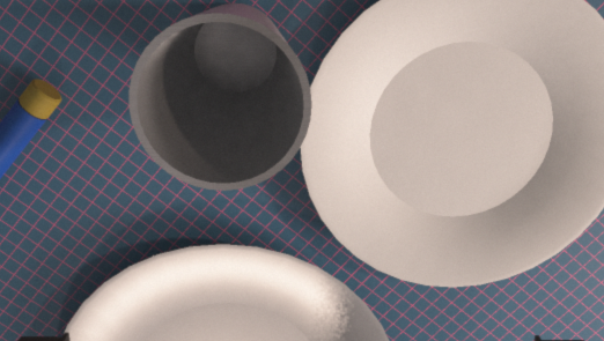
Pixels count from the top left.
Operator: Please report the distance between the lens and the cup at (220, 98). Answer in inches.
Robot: Roughly 13.8 in
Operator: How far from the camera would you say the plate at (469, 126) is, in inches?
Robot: Roughly 14.7 in
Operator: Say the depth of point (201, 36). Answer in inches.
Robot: Roughly 13.8 in
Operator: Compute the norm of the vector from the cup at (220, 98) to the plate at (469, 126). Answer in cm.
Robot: Roughly 13.3 cm
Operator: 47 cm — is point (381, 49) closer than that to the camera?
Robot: Yep
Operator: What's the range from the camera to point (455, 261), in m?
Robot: Roughly 0.392 m
